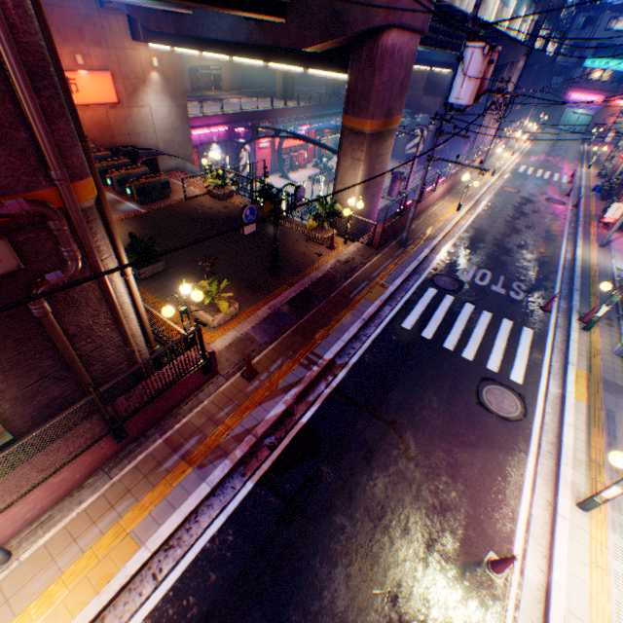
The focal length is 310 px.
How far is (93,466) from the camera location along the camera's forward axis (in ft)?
21.1

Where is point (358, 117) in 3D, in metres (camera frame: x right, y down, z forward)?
(1.92, -7.91, 12.70)

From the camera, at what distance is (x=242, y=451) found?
23.5ft

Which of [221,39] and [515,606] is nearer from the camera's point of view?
[515,606]

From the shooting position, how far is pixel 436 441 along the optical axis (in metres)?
8.02

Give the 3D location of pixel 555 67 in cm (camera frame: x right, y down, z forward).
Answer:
(4193, -4193, 5356)

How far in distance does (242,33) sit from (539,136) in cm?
5295

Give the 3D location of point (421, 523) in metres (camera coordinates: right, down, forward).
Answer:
(2.31, 4.47, 6.58)

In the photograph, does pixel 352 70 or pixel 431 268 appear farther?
pixel 431 268

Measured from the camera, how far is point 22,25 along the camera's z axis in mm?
4059

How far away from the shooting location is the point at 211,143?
31.2 m

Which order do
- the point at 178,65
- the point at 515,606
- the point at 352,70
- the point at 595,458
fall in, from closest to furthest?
the point at 515,606, the point at 595,458, the point at 352,70, the point at 178,65

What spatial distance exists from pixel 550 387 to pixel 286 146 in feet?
130

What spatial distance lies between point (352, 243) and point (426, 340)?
6.23 metres

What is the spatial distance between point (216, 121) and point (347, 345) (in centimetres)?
3030

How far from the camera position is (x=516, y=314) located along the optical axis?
12.5 m

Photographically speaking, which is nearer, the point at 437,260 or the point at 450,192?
the point at 437,260

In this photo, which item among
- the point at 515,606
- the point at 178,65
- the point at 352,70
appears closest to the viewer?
the point at 515,606

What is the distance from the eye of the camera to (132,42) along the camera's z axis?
19.1 m

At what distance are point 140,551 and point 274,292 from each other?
26.0ft

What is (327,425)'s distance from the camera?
808cm

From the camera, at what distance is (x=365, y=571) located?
588 centimetres

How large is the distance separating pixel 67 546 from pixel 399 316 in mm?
10620
